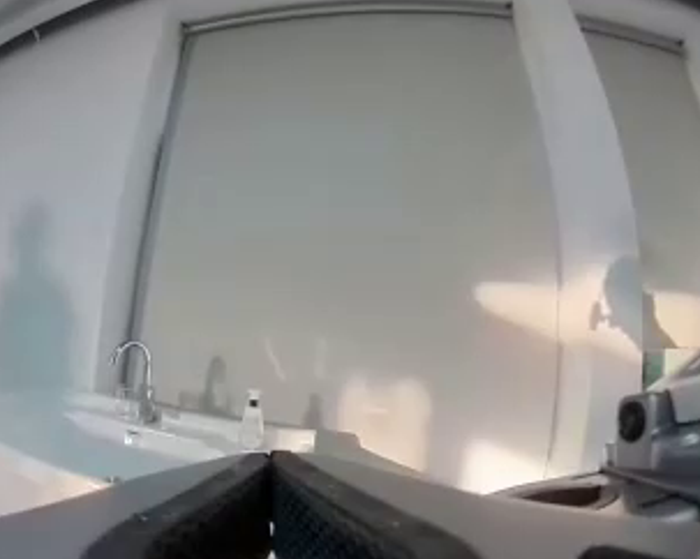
When the spot at x=56, y=75 and the vanity at x=54, y=451 are compared by camera distance, the farther is the spot at x=56, y=75.
When the spot at x=416, y=446 and the spot at x=451, y=132 are compared by camera distance, the farther is the spot at x=451, y=132.
The camera is separated from the spot at x=377, y=239 by 1.216 meters.
In this image, the depth of the spot at x=289, y=319 is roughly 1.153 meters.
In this image, the depth of the spot at x=331, y=338 is roughly 1.144 meters.
In camera coordinates, the spot at x=204, y=359 has a depth of 1.120 meters.
